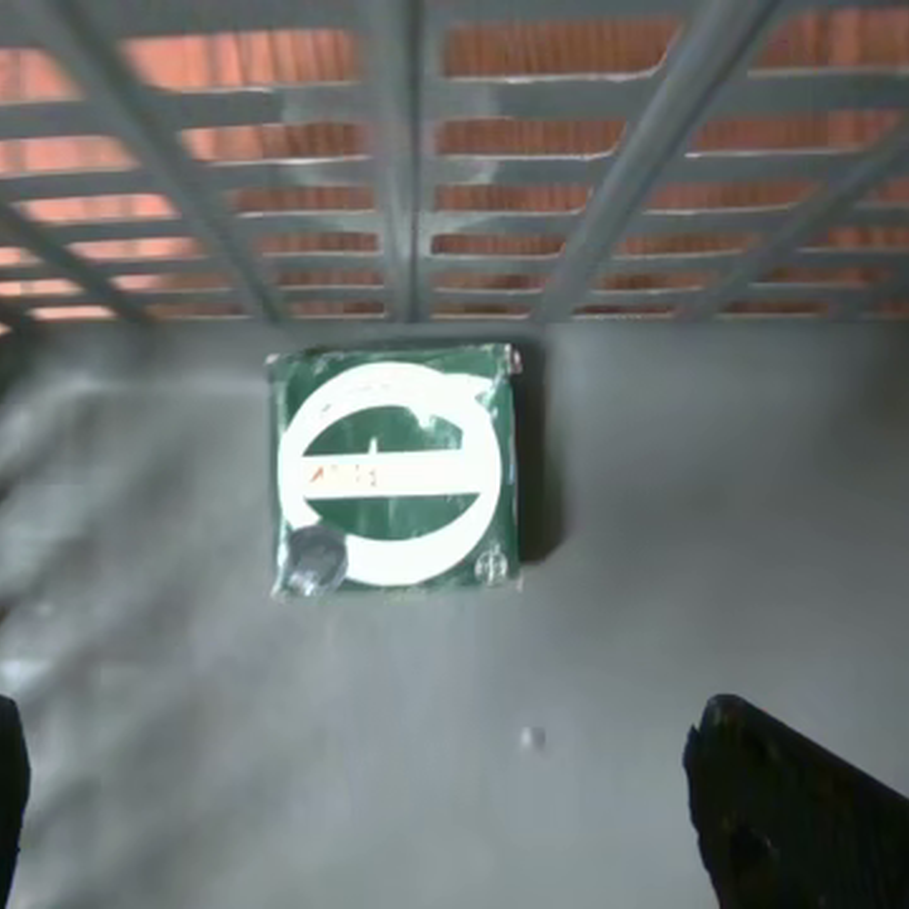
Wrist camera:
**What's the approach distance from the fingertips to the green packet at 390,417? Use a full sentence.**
Along the tool axis, the green packet at 390,417 sits beyond the tool tip by 128 mm.

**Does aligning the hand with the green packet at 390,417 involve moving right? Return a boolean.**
true

